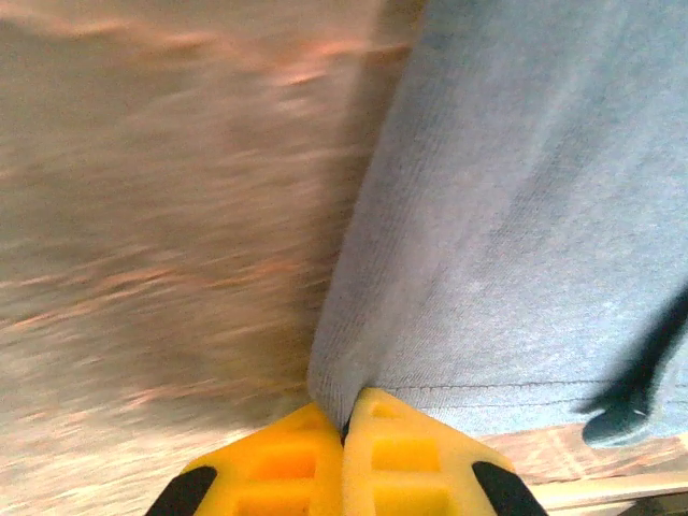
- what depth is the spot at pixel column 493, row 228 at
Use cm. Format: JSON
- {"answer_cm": 7.3}
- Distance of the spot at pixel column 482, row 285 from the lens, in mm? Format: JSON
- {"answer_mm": 81}
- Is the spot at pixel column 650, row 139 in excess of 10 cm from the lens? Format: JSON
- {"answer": false}
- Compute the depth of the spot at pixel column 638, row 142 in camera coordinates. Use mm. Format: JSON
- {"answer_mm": 68}
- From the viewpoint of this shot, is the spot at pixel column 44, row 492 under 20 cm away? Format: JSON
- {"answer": true}
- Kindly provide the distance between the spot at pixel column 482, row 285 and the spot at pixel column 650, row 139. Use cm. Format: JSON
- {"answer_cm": 3.6}
